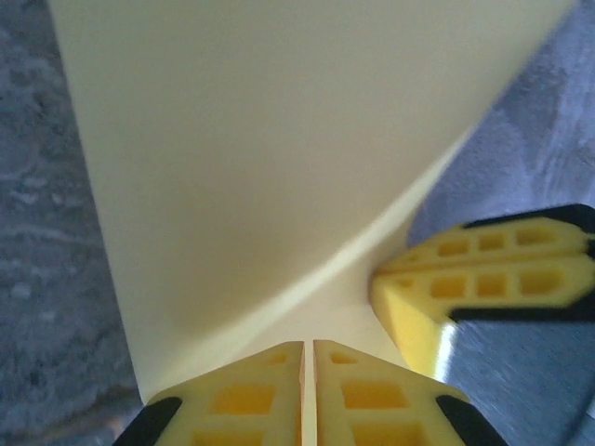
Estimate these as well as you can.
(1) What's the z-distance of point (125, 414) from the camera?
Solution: 0.084 meters.
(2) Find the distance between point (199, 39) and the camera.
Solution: 0.070 meters.
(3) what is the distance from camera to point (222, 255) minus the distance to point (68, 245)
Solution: 0.022 meters.
